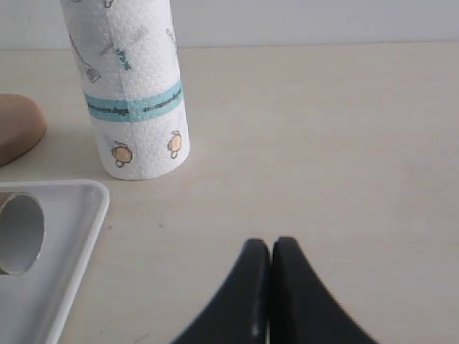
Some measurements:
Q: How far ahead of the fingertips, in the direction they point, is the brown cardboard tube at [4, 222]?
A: Approx. 15.9 cm
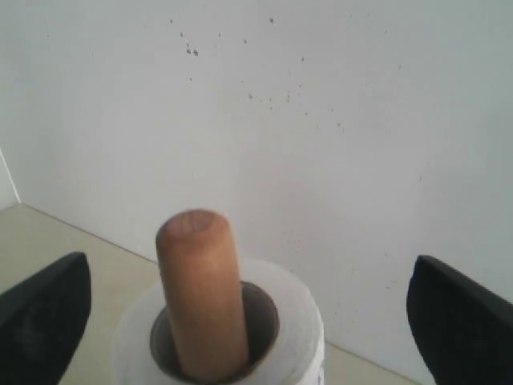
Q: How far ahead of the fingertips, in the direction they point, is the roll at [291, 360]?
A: Approx. 0.6 cm
